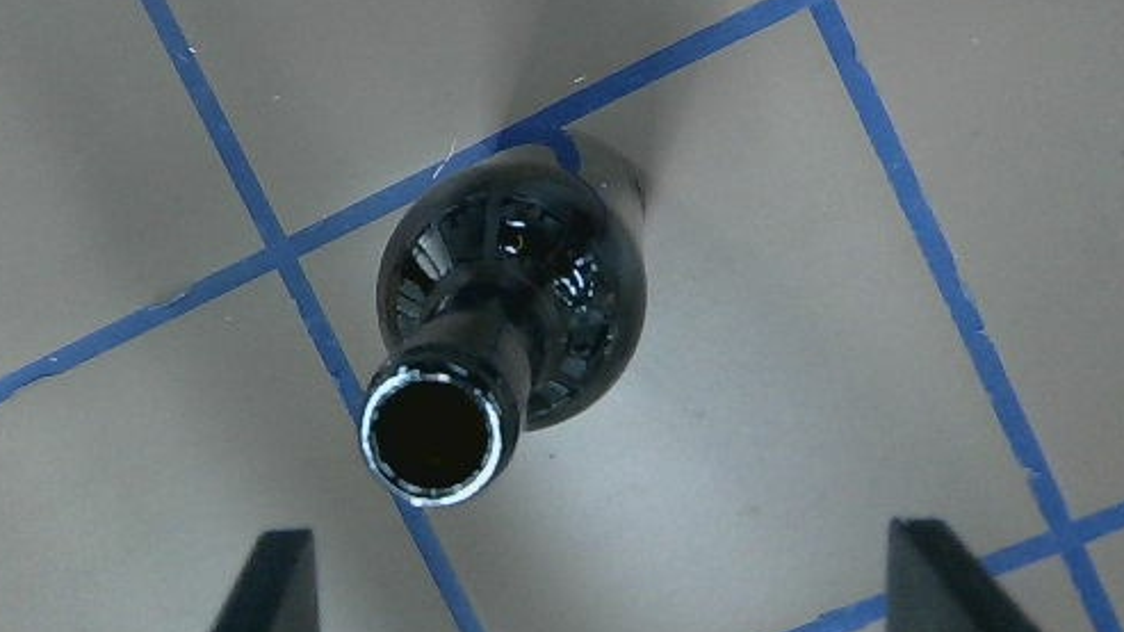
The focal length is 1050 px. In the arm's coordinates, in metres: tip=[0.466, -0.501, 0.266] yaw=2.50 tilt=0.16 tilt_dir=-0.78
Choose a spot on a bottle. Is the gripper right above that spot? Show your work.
Bottle: pixel (509, 357)
Where the gripper would land: (635, 360)
Gap right in the image ≈ -0.020 m
Gap up in the image ≈ 0.020 m
Image right, in the arm's axes = (cos(yaw), sin(yaw)) = (cos(2.50), sin(2.50)) = (-0.801, 0.598)
Image up, in the arm's axes = (-sin(yaw), cos(yaw)) = (-0.598, -0.801)
Move = gap right × image right + gap up × image up = -0.020 × (-0.801, 0.598) + 0.020 × (-0.598, -0.801) = (0.004, -0.028) m
Goal = tip + move = (0.466, -0.501) + (0.004, -0.028) = (0.470, -0.529) m
Length of the move = √(0.004² + (-0.028)²) = 0.028 m
Lined up (within 0.02 m)? 0.028 ≥ 0.02, so no
